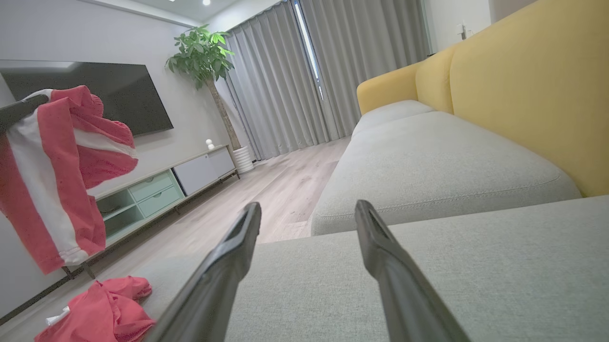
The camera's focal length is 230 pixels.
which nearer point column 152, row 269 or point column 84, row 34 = point column 152, row 269
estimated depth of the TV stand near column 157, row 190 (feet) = 7
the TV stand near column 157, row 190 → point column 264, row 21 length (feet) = 9
